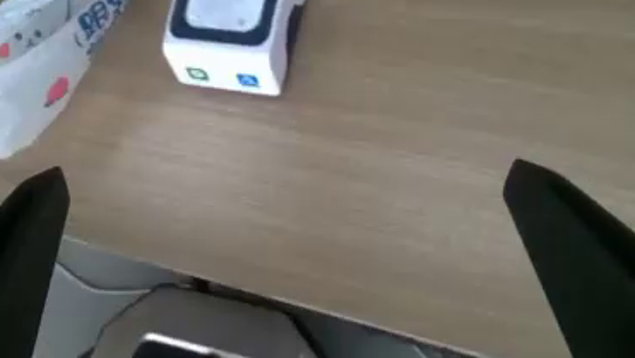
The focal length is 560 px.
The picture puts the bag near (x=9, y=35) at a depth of 41 cm.
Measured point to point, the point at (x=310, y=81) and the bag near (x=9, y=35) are 24 cm apart.
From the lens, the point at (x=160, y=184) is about 45 cm away.
